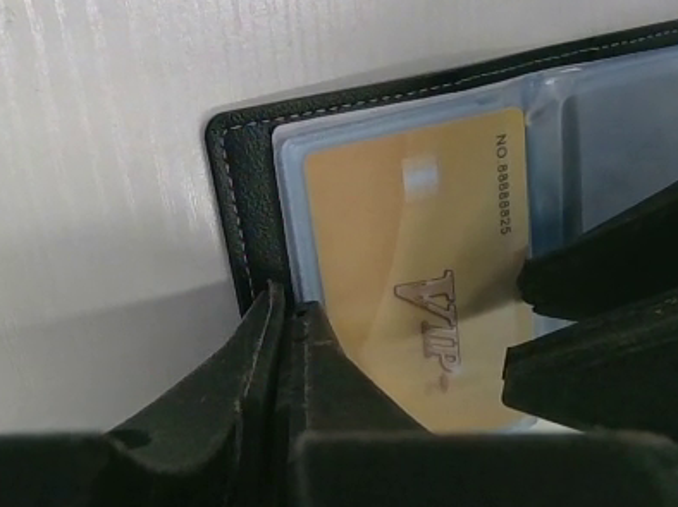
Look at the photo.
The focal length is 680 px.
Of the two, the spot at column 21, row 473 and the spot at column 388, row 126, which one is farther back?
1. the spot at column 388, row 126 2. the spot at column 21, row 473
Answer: 1. the spot at column 388, row 126
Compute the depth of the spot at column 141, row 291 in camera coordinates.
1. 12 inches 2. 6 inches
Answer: 2. 6 inches
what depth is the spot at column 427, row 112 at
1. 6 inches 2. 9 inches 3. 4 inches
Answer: 1. 6 inches
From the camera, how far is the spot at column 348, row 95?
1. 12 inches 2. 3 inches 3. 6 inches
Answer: 3. 6 inches
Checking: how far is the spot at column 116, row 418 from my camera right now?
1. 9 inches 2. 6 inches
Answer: 2. 6 inches
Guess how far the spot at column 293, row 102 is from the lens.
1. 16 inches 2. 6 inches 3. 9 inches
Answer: 2. 6 inches
